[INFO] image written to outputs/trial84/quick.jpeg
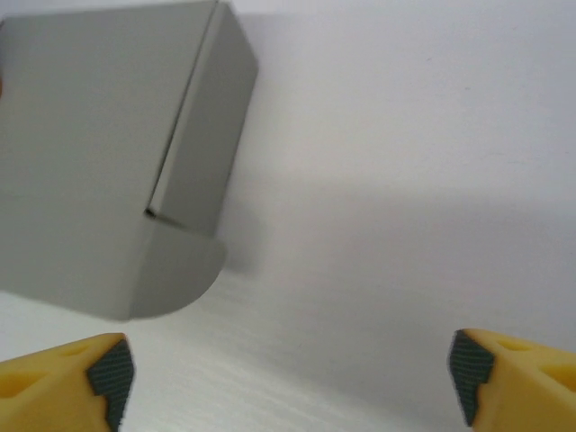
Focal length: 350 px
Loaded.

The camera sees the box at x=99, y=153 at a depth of 13.5 centimetres.
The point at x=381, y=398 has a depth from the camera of 13.1 centimetres.
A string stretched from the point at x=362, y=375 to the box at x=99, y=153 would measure 13.3 centimetres.
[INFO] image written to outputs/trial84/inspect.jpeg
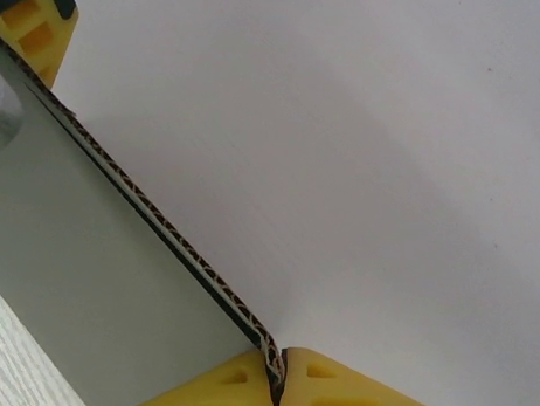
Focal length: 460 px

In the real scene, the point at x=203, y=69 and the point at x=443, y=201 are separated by 14.4 centimetres, point to point.
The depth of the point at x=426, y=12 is 25.5 centimetres.
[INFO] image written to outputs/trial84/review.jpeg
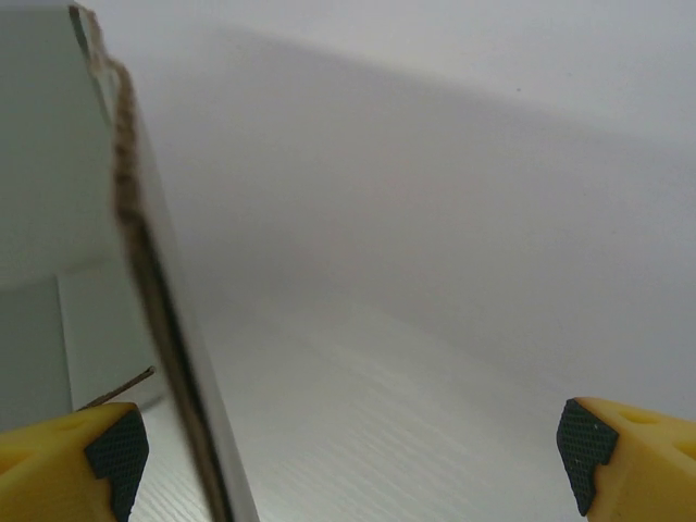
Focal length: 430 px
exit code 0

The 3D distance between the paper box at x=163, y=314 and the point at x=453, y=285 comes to 16.5 centimetres.
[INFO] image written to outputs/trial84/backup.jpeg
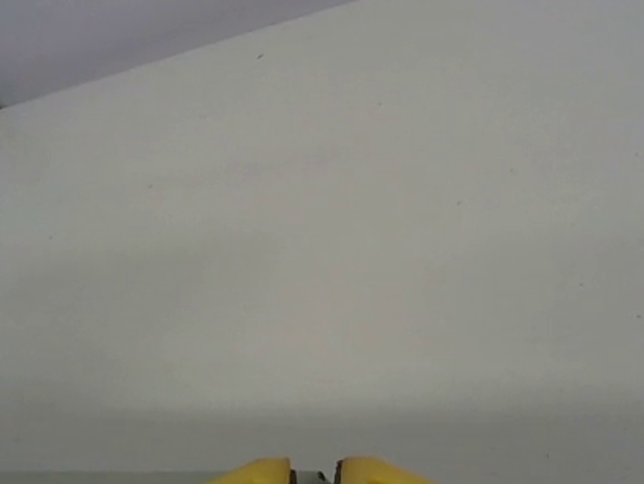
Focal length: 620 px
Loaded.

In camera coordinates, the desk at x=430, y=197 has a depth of 28.7 centimetres.
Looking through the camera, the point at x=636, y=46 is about 30.0 centimetres away.
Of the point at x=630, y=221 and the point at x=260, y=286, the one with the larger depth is the point at x=260, y=286.
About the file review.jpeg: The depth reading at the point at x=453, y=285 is 21.0 centimetres.
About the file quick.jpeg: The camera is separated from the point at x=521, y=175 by 14.0 centimetres.
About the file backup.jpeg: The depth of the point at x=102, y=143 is 50.2 centimetres.
